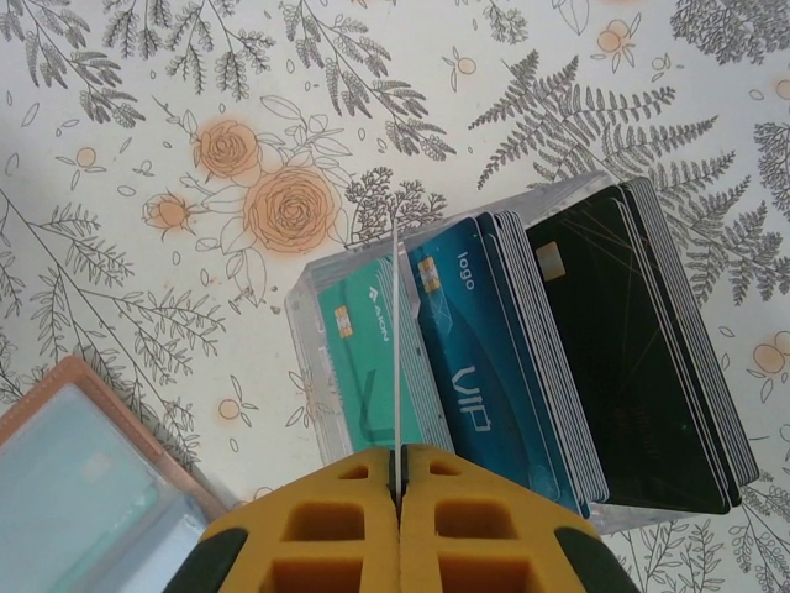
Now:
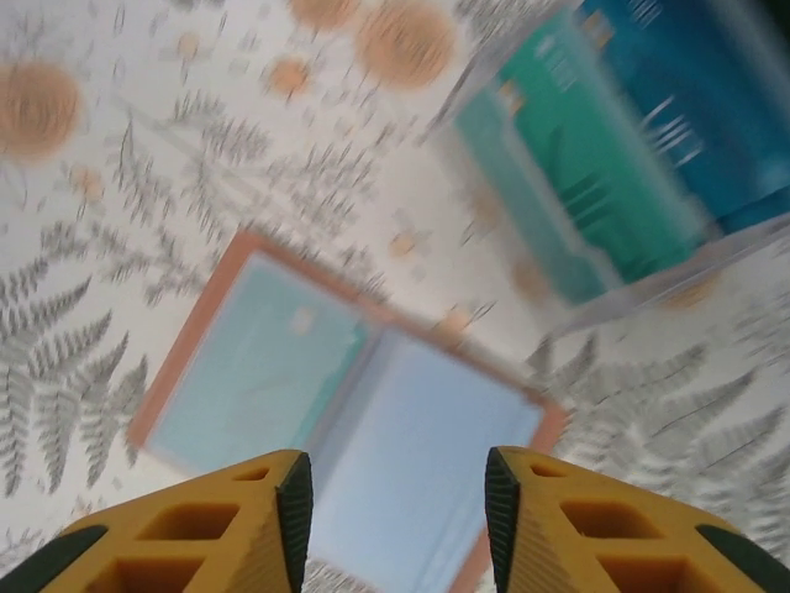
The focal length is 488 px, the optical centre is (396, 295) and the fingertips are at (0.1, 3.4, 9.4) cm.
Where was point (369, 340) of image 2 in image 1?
[158, 506]
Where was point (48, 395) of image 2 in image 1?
out of view
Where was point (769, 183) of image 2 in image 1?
[538, 489]
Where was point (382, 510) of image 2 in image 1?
out of view
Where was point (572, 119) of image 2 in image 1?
[385, 368]
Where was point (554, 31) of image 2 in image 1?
[379, 287]
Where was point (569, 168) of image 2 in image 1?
[377, 411]
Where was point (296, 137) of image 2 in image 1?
[158, 275]
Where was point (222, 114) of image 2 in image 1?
[95, 232]
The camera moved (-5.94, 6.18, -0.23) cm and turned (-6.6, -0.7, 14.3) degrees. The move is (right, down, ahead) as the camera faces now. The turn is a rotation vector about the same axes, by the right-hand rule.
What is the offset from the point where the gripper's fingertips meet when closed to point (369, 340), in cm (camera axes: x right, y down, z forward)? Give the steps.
In image 1: (158, 506)
Lens distortion: small
With the camera's turn undone = (158, 506) rotated by (6.6, 0.7, -14.3) degrees = (226, 490)
Disparity in y = 490 - 340 = 150 px
Pixels from centre = 490 - 295 = 195 px
Depth = (focal length * move down - pixels from centre * move ahead) / disparity = (488 * 6.18 - 195 * (-0.23)) / 150 = (3015.84 - (-44.85)) / 150 = 3060.69 / 150 = 20.4 cm
Right of the camera = (x - centre x) * depth / focal length = (369 - 396) * 20.4 / 488 = -1.1 cm
Down from the camera = (y - centre y) * depth / focal length = (340 - 295) * 20.4 / 488 = 1.9 cm
Offset = (right, down, depth) - fingertips = (-1.1, 1.9, 20.4) - (0.1, 3.4, 9.4) = (-1.2, -1.5, 11.0) cm
Between the fingers? no
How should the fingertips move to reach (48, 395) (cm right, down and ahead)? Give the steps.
In image 1: out of view, so can't triangulate
Estimated depth ~ 21.6 cm
Right of the camera ~ -15.6 cm
Down from the camera ~ 4.5 cm
Offset = (right, down, depth) - fingertips = (-15.6, 4.5, 21.6) - (0.1, 3.4, 9.4) = (-15.7, 1.1, 12.2) cm
Between the fingers? no
